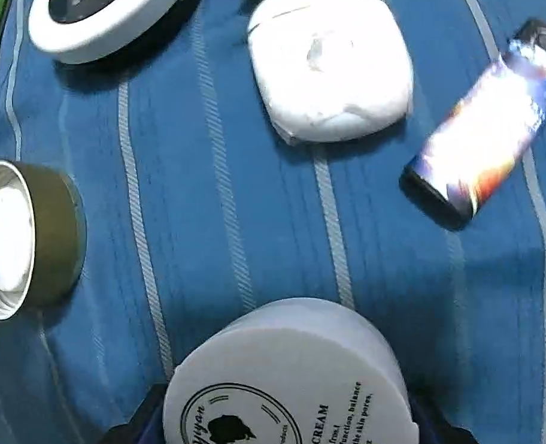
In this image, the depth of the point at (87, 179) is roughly 5 inches.
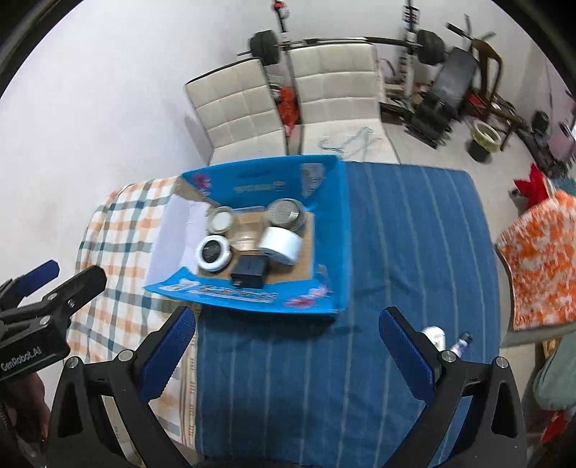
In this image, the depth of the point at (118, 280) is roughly 19 inches.
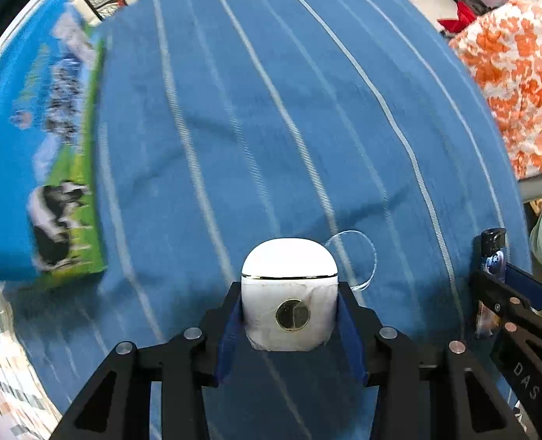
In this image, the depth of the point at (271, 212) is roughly 5 inches.
